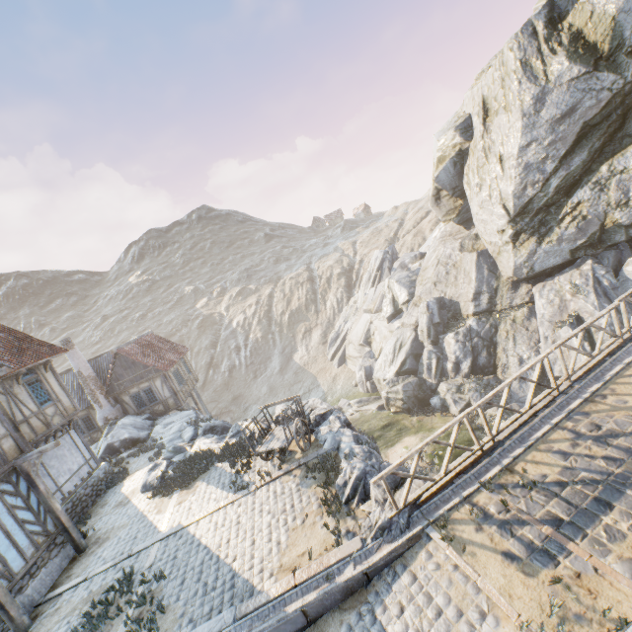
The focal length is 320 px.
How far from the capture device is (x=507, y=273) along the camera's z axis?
22969mm

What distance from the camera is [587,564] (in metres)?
4.99

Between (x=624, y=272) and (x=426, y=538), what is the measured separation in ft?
64.4

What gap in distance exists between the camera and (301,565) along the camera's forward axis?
284 inches

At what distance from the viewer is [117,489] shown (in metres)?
15.3

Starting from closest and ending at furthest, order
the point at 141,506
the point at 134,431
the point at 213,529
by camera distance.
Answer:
the point at 213,529
the point at 141,506
the point at 134,431

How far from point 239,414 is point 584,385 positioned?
38.9 m

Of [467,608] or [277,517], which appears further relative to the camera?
[277,517]

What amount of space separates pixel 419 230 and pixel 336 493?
4963cm

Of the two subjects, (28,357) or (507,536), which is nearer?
(507,536)

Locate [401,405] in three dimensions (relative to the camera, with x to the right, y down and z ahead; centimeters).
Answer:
(701, 734, 2594)

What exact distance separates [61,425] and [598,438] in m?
19.8

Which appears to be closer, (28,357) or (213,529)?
(213,529)

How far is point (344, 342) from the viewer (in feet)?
143

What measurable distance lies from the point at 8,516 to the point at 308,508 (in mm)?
9840

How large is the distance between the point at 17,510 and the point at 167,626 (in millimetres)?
7308

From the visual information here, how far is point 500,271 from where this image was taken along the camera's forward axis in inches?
958

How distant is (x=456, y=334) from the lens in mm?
25562

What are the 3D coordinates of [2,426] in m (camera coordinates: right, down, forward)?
(-10.91, 3.83, 10.99)

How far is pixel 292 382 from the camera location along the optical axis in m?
43.2

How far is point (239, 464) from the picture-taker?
12555 mm

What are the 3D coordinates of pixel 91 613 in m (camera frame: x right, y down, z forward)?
(-6.04, 8.01, 8.50)

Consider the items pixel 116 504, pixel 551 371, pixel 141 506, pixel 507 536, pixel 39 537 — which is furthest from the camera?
pixel 116 504
